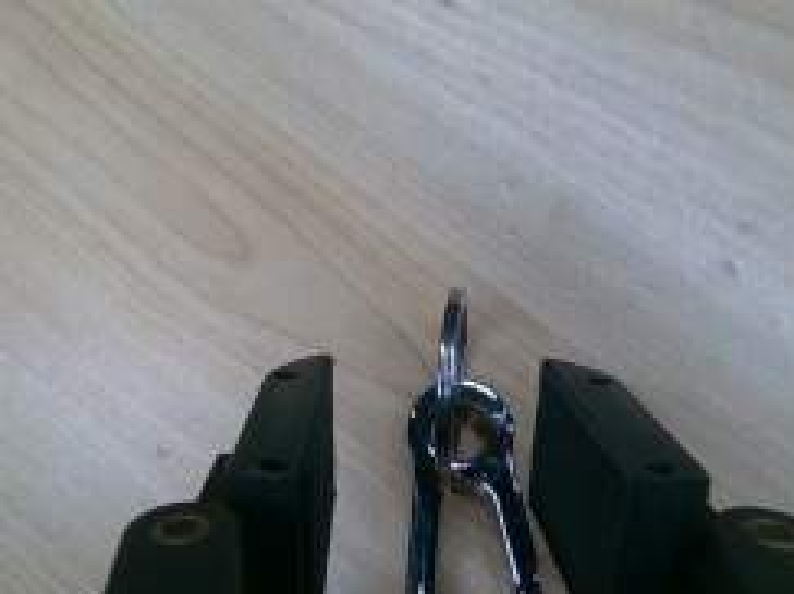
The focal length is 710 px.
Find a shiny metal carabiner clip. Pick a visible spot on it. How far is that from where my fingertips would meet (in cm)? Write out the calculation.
Where the fingertips would meet: at (433, 446), depth ≈ 11.2 cm
Shiny metal carabiner clip: at (481, 474), depth ≈ 12.7 cm
Forward = object depth − fingertip depth = 12.7 − 11.2 = 1.5 cm
Right of the fingertips ≈ 1.0 cm
Down from the fingertips ≈ 0.6 cm
Straight-line distance = √(forward² + right² + down²) = √(1.5² + 1.0² + 0.6²) = 1.9 cm
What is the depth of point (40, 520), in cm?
13.9
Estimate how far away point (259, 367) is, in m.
0.135
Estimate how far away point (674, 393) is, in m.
0.123
